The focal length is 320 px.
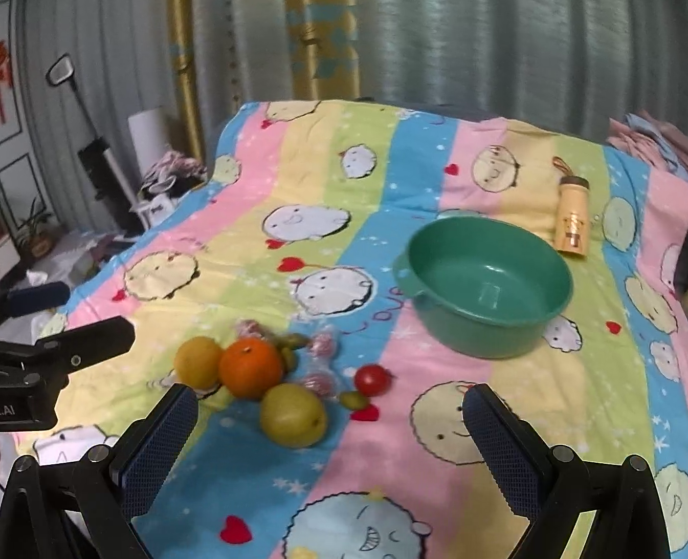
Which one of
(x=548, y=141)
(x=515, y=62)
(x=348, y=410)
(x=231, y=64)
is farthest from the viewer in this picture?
(x=231, y=64)

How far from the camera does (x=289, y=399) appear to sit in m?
0.239

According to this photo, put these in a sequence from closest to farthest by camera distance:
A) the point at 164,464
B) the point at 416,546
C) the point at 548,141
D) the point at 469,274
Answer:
1. the point at 164,464
2. the point at 416,546
3. the point at 469,274
4. the point at 548,141

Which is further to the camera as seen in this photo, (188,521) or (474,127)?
(474,127)

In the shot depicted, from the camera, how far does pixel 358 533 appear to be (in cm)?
18.2

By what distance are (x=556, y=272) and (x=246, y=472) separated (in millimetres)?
400

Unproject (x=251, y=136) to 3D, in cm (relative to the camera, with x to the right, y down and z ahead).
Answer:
(-21.8, -34.5, 68.2)

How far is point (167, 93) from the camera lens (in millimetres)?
1051

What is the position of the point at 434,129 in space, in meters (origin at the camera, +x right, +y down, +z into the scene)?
(0.185, -0.304, 0.571)

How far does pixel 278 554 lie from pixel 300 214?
0.561 m

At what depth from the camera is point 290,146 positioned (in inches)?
25.99

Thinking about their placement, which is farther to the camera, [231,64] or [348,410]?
[231,64]

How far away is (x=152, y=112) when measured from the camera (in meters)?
0.949

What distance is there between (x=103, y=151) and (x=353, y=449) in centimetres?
152.5

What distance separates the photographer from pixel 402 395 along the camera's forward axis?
0.951ft

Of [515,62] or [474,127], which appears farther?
[515,62]

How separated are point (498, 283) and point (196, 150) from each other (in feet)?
4.044

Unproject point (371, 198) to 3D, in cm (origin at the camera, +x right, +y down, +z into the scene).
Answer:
(5.7, -16.9, 64.4)

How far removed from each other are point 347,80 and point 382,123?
19.08 inches

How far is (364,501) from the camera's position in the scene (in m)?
0.204

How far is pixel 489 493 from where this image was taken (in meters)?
0.196

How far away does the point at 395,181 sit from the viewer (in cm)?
61.6

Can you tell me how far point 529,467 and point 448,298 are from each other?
351 millimetres
